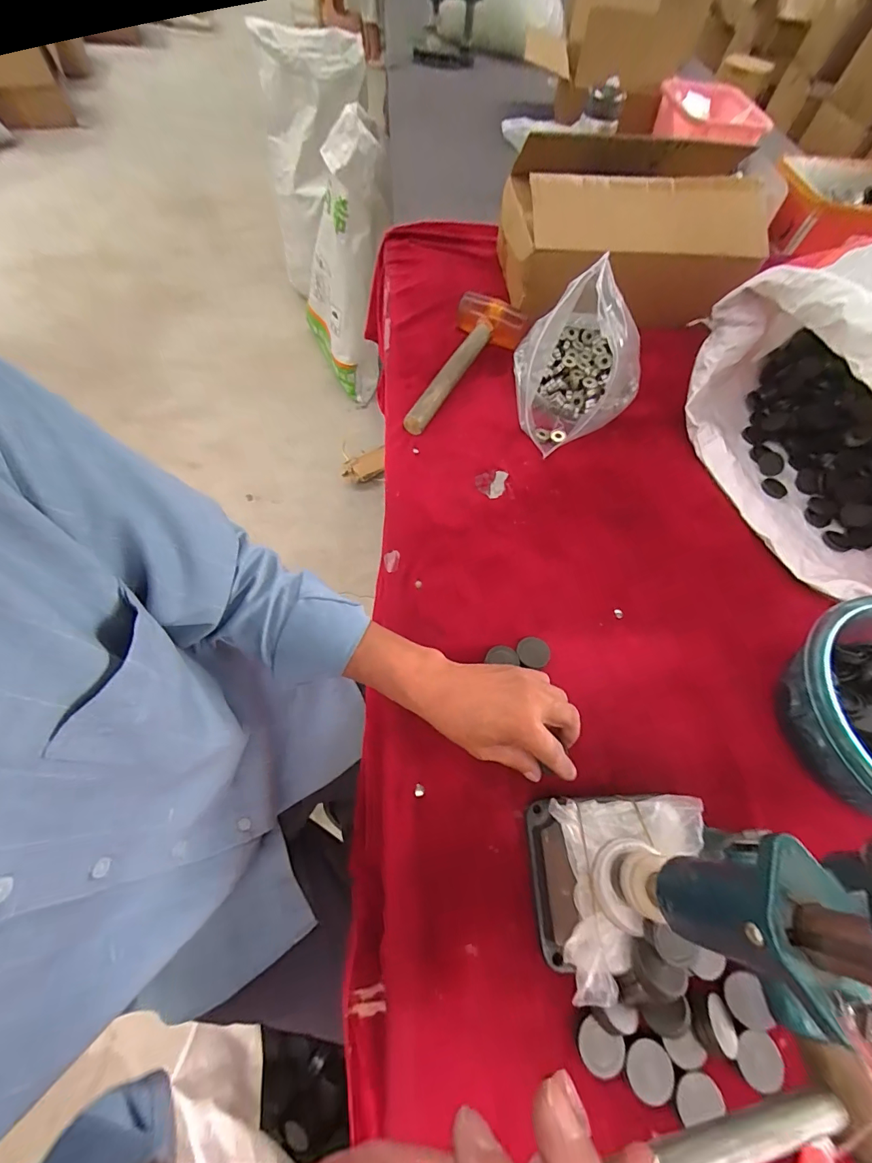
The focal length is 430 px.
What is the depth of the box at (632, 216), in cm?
67.4
